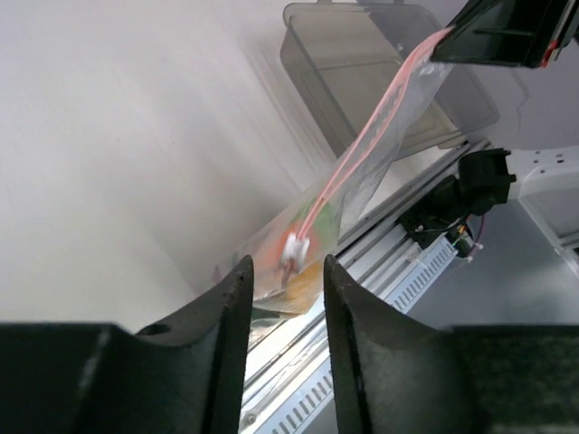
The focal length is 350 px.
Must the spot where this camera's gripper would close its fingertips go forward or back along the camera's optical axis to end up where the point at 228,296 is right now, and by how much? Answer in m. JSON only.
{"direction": "back", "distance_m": 0.050}

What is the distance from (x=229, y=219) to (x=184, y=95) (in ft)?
0.663

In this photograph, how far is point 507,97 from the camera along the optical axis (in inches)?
30.33

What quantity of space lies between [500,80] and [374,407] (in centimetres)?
89.1

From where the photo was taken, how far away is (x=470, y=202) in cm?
56.1

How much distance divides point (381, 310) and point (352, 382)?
19 millimetres

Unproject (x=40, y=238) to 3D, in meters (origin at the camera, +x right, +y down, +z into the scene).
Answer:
(-0.268, 0.020, 0.371)

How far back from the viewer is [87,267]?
0.380m

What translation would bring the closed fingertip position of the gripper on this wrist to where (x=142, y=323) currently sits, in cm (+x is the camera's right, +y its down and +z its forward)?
(-16.2, 9.5, 23.3)

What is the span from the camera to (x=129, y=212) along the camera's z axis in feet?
1.380

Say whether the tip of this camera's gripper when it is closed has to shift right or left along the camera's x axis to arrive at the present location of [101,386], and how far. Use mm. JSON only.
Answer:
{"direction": "left", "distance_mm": 18}

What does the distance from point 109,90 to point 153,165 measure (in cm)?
12.1

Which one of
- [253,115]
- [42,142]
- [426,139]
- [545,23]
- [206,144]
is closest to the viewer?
[545,23]

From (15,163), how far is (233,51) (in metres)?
0.367

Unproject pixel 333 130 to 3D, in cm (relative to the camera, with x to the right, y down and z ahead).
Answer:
(6.5, -14.2, 56.3)

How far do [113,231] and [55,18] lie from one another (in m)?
0.317

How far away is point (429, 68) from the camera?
281 millimetres

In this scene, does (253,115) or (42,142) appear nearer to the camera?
(42,142)

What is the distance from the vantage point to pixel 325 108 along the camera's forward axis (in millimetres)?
555

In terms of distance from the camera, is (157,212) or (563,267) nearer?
(157,212)

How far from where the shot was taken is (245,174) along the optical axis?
1.681 feet

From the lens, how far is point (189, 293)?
41.6cm

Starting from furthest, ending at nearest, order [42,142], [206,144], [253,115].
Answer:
[253,115] > [206,144] > [42,142]

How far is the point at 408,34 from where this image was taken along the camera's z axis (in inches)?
31.66

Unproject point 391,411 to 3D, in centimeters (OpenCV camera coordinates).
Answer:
(1.7, 3.3, 6.1)

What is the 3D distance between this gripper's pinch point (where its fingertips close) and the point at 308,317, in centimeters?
33.8
